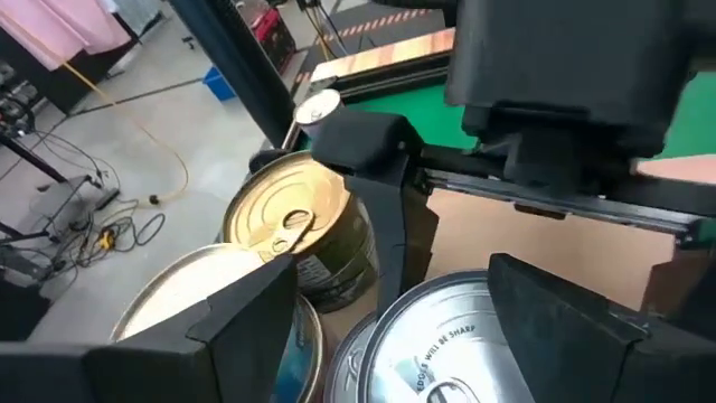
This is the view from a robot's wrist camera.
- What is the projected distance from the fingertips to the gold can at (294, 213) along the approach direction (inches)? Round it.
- About 3 in, forward only.
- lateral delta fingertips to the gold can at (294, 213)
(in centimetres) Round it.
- It's 5 cm left.
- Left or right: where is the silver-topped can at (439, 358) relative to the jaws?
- For the silver-topped can at (439, 358), it's right.
